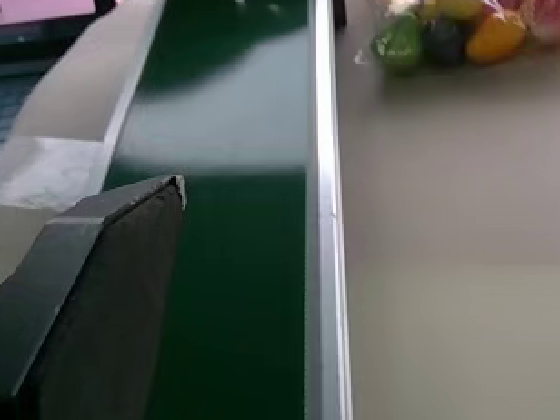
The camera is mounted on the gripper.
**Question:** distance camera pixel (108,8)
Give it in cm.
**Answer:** The camera is 67.5 centimeters from pixel (108,8).

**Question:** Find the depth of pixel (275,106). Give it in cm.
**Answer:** Around 30.6 centimeters.

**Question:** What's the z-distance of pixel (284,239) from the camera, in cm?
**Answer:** Pixel (284,239) sits about 24.3 centimeters away.

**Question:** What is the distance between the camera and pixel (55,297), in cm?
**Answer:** It's about 7.0 centimeters away.

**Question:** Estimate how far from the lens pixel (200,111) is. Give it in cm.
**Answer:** 31.8 centimeters, roughly.

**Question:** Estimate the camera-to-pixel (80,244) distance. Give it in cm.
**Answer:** I'd say 7.7 centimeters.

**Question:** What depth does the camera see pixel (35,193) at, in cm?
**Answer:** It's roughly 41.3 centimeters from the lens.

